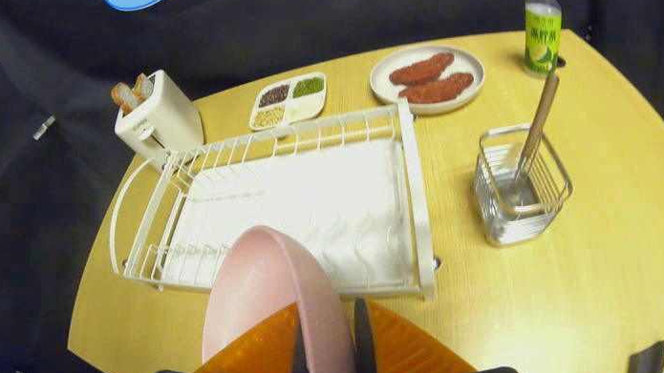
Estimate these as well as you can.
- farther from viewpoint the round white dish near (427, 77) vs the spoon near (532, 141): round white dish
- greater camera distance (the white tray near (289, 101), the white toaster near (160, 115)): white tray
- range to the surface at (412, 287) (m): 0.297
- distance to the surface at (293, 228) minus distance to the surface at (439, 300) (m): 0.117
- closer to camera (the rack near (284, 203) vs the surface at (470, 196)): surface at (470, 196)
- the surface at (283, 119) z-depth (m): 0.555
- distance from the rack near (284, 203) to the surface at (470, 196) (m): 0.252
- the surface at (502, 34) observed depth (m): 0.537
